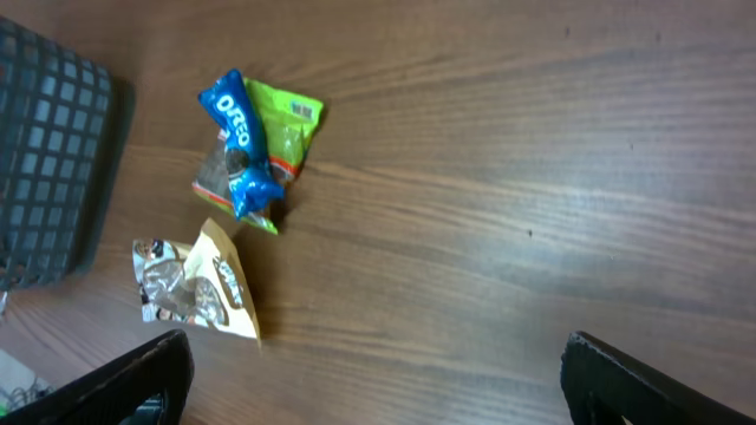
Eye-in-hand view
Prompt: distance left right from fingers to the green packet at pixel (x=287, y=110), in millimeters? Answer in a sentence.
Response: For the fingers to line up with the green packet at pixel (x=287, y=110), the hand should shift 106 millimeters to the left.

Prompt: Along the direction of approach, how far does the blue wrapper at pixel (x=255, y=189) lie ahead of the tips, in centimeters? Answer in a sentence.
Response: Moving straight along its axis, the tool tip reaches the level of the blue wrapper at pixel (x=255, y=189) after 29.4 centimeters.

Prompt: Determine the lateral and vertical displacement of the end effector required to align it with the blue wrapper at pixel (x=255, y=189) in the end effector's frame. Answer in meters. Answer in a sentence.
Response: In the end effector's frame, pointing the fingers straight at the blue wrapper at pixel (x=255, y=189) calls for a shift of 0.124 meters to the left and 0.072 meters down.

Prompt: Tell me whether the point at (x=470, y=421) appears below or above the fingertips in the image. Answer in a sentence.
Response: The point at (x=470, y=421) appears below the fingertips in the image.

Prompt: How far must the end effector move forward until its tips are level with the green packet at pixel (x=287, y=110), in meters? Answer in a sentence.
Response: Only counting the approach direction, the green packet at pixel (x=287, y=110) is forward of the fingertip plane by 0.389 meters.

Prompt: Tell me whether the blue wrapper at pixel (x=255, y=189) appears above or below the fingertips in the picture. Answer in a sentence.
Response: The blue wrapper at pixel (x=255, y=189) appears above the fingertips in the picture.

